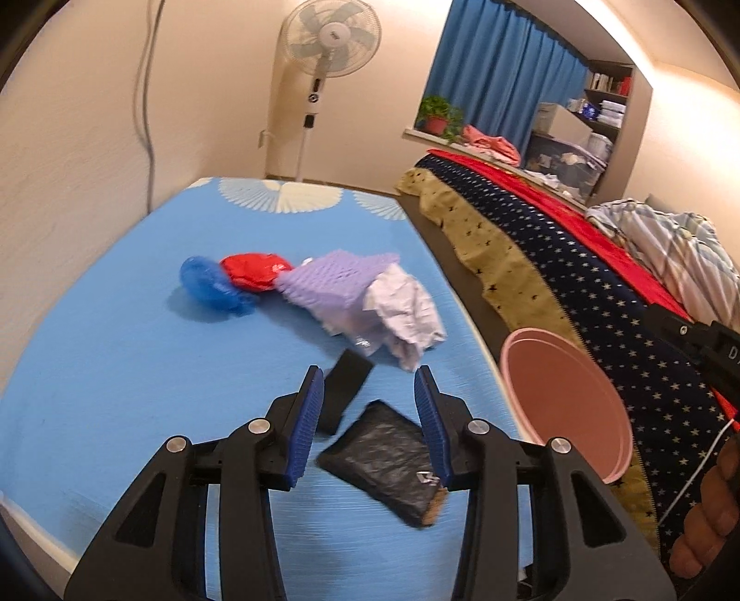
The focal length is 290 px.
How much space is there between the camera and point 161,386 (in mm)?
165

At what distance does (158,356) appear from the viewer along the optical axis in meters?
0.182

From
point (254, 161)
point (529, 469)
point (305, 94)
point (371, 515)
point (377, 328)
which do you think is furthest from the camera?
point (305, 94)

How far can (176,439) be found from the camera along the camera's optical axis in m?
0.063

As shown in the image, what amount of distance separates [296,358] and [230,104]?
0.756 meters

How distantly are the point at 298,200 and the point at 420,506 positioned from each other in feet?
1.695

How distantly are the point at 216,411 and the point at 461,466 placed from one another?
17.1cm

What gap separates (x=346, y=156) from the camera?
57.31 inches

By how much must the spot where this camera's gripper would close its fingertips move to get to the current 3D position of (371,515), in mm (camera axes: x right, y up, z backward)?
(1, -95, -7)

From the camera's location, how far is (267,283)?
252mm

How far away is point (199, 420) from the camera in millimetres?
156

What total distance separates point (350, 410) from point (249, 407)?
0.074 m

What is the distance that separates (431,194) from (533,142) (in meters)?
1.996

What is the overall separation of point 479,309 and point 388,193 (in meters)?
1.207

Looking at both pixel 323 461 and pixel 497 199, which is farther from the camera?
pixel 497 199

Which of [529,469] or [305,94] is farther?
[305,94]

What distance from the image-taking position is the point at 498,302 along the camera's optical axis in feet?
1.902

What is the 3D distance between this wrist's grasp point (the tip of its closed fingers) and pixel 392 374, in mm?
111

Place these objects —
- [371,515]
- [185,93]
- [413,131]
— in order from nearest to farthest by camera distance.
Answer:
[371,515] → [185,93] → [413,131]

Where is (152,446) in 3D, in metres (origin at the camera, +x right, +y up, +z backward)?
(-0.143, -0.095, -0.127)

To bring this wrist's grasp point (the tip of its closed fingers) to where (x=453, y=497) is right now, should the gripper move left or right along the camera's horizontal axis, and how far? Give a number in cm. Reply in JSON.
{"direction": "right", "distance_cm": 5.7}

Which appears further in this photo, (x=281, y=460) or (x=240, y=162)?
(x=240, y=162)

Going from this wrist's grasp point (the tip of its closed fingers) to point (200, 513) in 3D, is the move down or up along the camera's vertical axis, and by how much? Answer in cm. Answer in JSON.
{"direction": "down", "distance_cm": 2.4}

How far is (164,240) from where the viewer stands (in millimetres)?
303

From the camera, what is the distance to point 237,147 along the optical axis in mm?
787

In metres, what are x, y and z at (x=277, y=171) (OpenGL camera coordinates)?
(-0.523, 0.739, -1.431)

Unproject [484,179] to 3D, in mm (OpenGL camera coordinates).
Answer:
(323, 348, -707)
